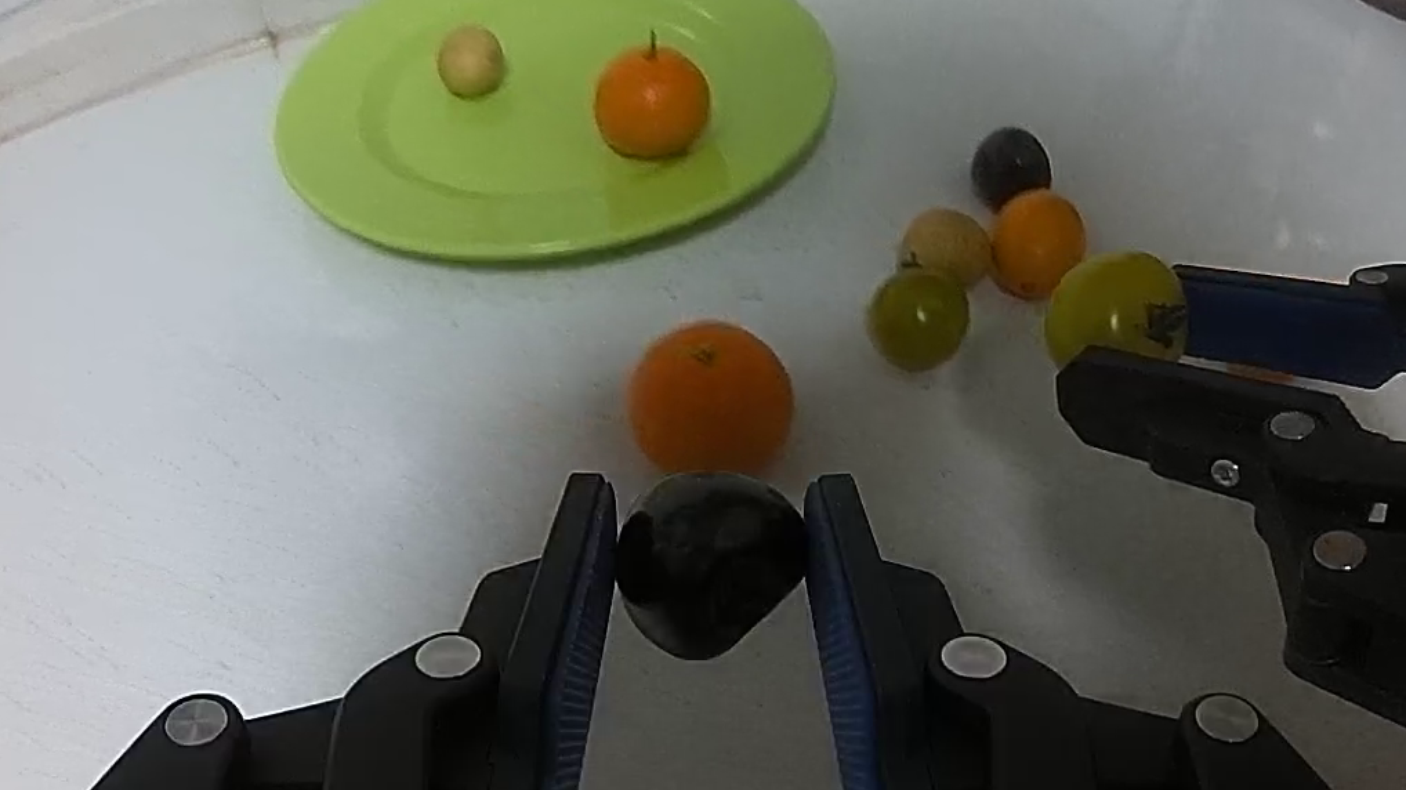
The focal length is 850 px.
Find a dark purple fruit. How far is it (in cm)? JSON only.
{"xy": [714, 551], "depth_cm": 10.6}
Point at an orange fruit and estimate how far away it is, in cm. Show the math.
Location: (706, 395)
Opposite edges: (627, 396), (793, 398)
Size in pixels = sqrt((793 - 627)^2 + (398 - 396)^2) = 166 px
Actual size: about 3.9 cm
Distance = focal length * actual size / size in pixels = 850 * 3.9 / 166 = 20.0 cm
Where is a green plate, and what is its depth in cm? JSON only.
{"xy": [507, 177], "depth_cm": 28.8}
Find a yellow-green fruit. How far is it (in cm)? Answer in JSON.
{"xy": [1113, 301], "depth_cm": 14.2}
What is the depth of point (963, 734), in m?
0.069
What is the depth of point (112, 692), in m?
0.157
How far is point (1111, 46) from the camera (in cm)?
37.6
